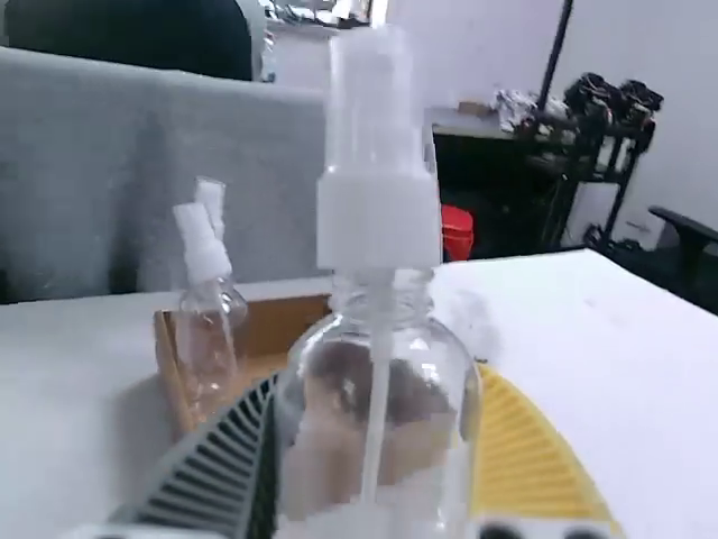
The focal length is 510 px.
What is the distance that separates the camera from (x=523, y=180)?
209.9 cm

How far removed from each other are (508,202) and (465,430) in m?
2.113

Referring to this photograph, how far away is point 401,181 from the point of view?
0.385 ft

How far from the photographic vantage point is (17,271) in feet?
1.381

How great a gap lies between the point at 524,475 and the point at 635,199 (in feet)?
8.750

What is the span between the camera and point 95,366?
1.249ft

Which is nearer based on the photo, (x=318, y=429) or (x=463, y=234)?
(x=318, y=429)

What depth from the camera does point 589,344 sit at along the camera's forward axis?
1.642 feet

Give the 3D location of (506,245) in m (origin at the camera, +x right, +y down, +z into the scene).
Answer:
(0.579, -0.100, 2.017)

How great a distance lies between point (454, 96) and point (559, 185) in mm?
734

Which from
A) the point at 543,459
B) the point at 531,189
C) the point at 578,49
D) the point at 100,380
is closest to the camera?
the point at 543,459

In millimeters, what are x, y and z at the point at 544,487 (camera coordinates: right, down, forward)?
(39, 47, 109)

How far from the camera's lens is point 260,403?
135 mm

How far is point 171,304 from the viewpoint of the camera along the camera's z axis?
0.471 m

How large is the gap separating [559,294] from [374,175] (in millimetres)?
539

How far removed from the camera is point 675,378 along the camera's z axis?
461 millimetres

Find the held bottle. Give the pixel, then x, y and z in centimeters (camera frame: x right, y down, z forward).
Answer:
[376, 405], at (0.4, 3.2, 11.9)

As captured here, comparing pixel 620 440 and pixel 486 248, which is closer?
pixel 620 440
